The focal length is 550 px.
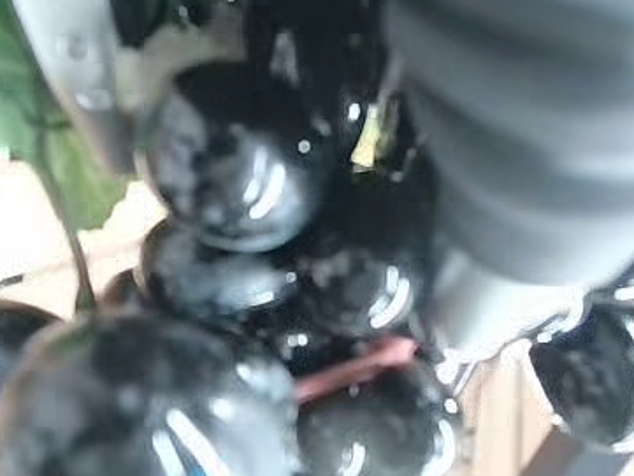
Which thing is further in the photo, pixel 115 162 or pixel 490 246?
pixel 115 162

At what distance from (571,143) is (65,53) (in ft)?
0.233

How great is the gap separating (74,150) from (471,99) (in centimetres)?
10.6

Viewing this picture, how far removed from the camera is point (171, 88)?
0.072m

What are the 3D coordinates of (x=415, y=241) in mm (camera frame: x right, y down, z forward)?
(13, 1, 76)

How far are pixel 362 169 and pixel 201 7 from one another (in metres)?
0.033

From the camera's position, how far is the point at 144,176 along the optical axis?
77 millimetres

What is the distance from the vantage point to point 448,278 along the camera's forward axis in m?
0.075

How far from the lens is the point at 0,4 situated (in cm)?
11.3

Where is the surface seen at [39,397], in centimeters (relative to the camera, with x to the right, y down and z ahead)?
(-3.1, 1.8, 5.8)

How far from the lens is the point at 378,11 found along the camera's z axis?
3.06 inches

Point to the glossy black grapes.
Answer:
(162, 447)

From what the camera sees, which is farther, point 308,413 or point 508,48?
point 308,413

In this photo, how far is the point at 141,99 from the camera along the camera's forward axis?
0.281ft

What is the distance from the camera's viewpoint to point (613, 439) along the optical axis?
0.336ft

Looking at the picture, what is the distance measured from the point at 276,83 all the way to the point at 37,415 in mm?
50

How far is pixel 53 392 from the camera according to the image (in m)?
0.058
